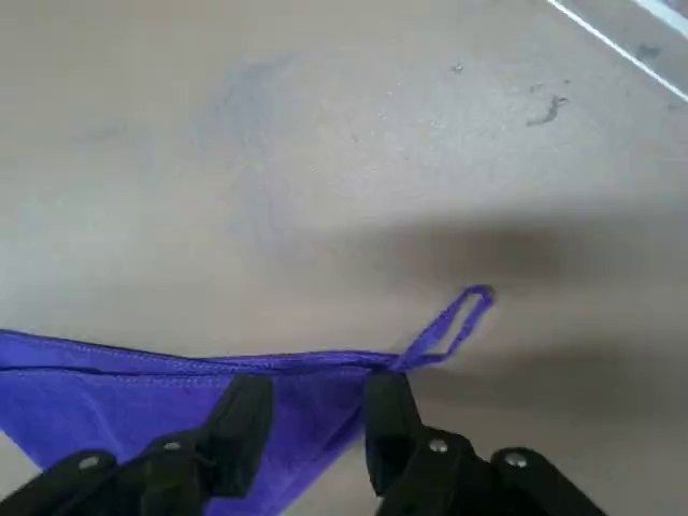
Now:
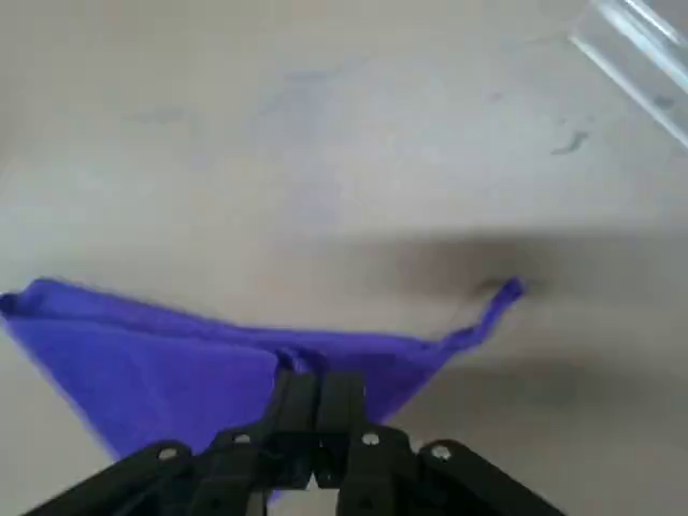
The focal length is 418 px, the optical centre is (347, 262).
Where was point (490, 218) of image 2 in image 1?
[463, 205]
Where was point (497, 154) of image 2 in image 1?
[464, 131]
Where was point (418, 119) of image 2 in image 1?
[374, 100]
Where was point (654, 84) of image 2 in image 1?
[638, 32]
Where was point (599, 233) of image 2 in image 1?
[589, 212]
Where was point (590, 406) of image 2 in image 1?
[595, 413]
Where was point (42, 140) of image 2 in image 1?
out of view
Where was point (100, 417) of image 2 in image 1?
hidden
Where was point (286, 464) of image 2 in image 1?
on the gripper
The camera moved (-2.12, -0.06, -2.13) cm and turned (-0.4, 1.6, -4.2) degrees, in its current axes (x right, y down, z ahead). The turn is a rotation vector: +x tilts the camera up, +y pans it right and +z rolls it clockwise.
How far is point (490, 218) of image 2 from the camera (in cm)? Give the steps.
Match in image 1: (463, 205)
Lens distortion: small
Corrected for the turn = (463, 205) rotated by (0.4, -1.6, 4.2) degrees = (455, 211)
Shift in x = 455 - 490 = -35 px
Pixels from centre = 455 - 347 = 108 px
Depth = (focal length * move right - pixels from centre * move ahead) / shift = (418 * (-2.12) - 108 * (-2.13)) / (-35) = (-886.16 - (-230.04)) / (-35) = -656.12 / (-35) = 18.7 cm
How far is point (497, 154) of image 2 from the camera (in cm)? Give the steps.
Match in image 1: (464, 131)
Lens distortion: small
Corrected for the turn = (464, 131) rotated by (0.4, -1.6, 4.2) degrees = (461, 137)
Shift in x = 461 - 497 = -36 px
Pixels from centre = 461 - 347 = 114 px
Depth = (focal length * move right - pixels from centre * move ahead) / shift = (418 * (-2.12) - 114 * (-2.13)) / (-36) = (-886.16 - (-242.82)) / (-36) = -643.34 / (-36) = 17.9 cm
